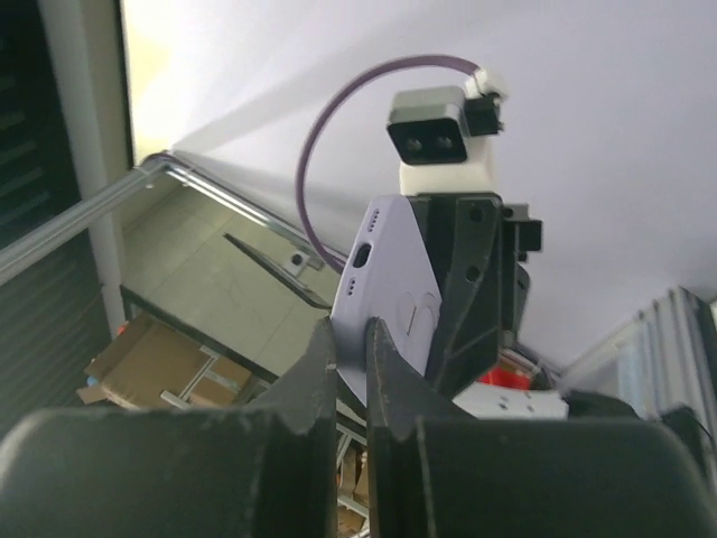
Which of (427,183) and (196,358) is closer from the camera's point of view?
(427,183)

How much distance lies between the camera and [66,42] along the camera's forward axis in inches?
62.28

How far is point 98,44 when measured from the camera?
1719 mm

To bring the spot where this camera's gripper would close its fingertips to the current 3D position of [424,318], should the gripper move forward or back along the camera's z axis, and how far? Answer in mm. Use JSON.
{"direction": "forward", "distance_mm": 56}

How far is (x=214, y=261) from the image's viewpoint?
10.299 ft

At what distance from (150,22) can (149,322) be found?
1.695m

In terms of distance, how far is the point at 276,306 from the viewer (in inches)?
118.30

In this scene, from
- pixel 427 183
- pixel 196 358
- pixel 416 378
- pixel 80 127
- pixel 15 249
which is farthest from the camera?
pixel 196 358

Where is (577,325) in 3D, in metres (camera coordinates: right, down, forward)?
(0.383, 0.089, 0.764)

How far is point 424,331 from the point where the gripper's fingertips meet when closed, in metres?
0.066

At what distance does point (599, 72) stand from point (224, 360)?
258.4cm

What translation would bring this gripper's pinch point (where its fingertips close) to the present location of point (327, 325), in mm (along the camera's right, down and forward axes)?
(-8, -2, -17)

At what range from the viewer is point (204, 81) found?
29.09 inches

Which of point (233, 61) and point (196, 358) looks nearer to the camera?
point (233, 61)

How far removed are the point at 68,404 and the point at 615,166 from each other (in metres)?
3.782

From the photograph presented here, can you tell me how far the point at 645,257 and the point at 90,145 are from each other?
2133 mm

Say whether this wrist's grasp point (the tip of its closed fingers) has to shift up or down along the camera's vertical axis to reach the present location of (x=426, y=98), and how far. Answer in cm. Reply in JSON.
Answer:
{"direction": "up", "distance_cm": 11.3}

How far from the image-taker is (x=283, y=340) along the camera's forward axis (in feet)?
9.390

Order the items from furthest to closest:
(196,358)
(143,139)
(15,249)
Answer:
(196,358), (143,139), (15,249)

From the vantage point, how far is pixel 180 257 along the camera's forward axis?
10.172 ft

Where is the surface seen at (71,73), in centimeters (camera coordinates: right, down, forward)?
(-111.4, -77.7, 166.9)

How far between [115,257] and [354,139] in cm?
233.9

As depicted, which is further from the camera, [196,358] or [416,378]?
[196,358]

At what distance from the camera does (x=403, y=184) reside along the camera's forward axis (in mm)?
276

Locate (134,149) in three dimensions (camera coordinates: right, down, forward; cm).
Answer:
(-121.1, -67.5, 233.9)

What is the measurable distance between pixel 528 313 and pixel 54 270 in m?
2.602

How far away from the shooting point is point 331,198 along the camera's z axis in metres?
0.808
